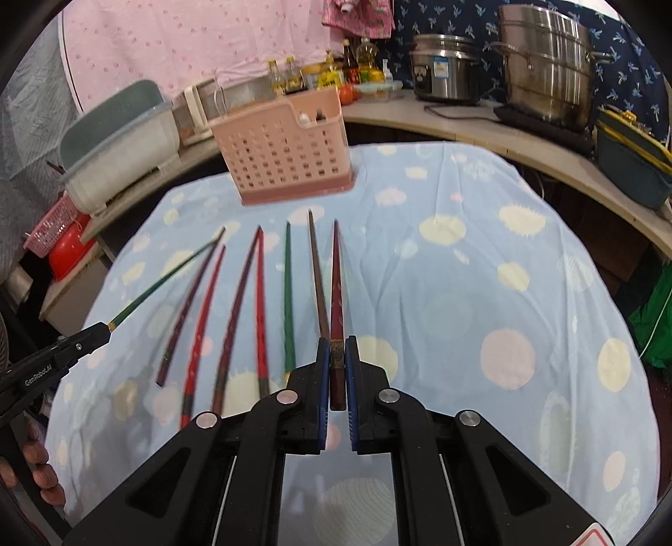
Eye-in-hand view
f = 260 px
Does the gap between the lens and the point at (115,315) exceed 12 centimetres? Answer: Yes
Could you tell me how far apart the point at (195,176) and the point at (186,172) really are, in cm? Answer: 3 centimetres
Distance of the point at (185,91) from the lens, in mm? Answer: 555 millimetres
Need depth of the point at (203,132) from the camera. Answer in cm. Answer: 69 centimetres
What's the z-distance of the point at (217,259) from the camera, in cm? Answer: 30 centimetres
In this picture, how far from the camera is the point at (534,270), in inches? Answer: 8 inches
